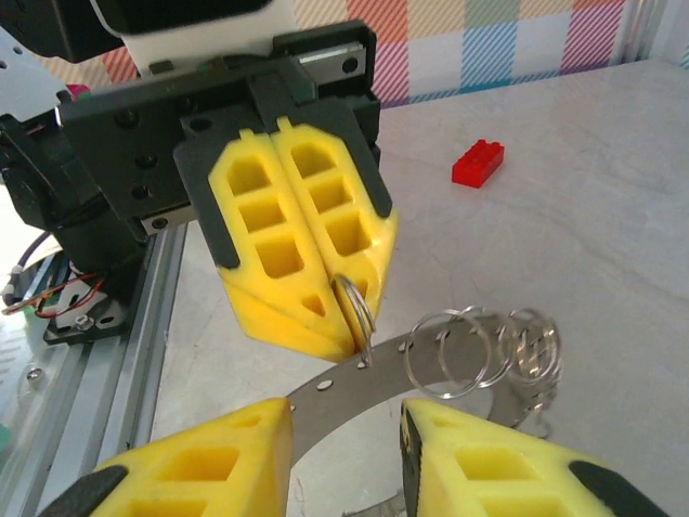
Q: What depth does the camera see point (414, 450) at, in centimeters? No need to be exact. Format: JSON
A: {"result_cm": 8}
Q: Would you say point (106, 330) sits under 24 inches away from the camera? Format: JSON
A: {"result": true}
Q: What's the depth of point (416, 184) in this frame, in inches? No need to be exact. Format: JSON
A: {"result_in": 18}
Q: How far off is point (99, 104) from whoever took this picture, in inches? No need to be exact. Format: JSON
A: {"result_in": 5}
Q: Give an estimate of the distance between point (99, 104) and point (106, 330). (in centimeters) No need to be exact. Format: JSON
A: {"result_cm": 27}
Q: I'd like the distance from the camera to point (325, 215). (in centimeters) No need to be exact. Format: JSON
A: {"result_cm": 11}
